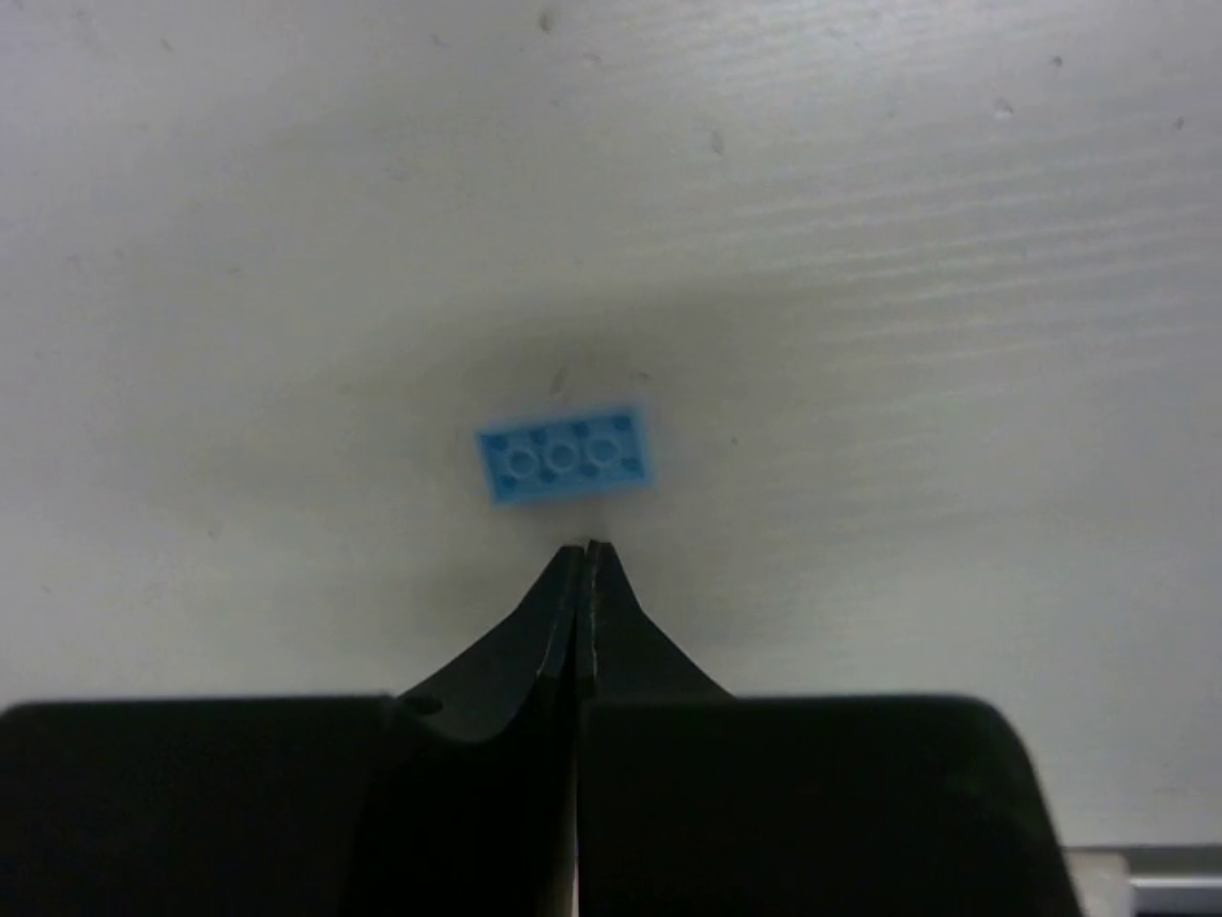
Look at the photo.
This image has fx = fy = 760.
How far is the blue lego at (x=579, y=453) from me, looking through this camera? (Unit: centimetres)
Around 14.5 cm
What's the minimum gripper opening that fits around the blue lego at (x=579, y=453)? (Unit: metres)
Around 0.016 m
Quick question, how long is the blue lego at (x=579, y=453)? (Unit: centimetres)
Around 3.2 cm
